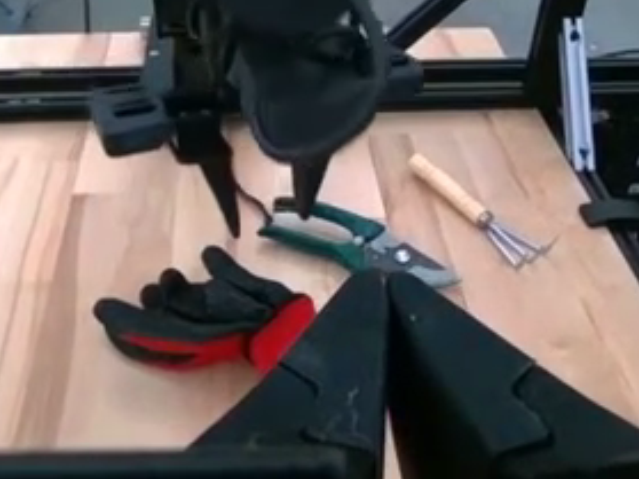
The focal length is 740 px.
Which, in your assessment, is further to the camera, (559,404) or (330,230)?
(330,230)

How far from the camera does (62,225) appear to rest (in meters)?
0.635

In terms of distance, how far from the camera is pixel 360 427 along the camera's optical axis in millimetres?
65

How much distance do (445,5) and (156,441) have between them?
18.78 inches

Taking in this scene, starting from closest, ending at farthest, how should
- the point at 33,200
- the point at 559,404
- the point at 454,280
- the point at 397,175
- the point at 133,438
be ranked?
1. the point at 559,404
2. the point at 133,438
3. the point at 454,280
4. the point at 33,200
5. the point at 397,175

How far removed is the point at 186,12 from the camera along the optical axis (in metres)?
0.649

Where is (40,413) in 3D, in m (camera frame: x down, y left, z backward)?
(0.115, 0.186, -0.501)

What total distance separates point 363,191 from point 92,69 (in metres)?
0.332

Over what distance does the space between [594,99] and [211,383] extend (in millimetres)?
530

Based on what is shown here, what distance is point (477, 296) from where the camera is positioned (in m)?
0.595

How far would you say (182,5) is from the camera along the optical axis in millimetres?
659

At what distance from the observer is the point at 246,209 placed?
66.2 cm

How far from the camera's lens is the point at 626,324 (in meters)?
0.582

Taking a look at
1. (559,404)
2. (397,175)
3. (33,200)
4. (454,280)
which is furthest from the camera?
(397,175)

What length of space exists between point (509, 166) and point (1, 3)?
247.8cm

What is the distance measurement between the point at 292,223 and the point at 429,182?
0.138m

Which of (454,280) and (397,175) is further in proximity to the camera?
(397,175)

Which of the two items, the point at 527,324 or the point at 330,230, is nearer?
the point at 527,324

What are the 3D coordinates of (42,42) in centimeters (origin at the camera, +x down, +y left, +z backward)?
(-23.0, 32.4, -85.0)

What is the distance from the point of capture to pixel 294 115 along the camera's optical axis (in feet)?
1.105

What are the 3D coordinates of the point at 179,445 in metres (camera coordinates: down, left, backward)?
(0.132, 0.090, -0.489)

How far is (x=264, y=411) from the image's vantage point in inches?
2.66

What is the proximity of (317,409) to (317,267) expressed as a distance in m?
0.543
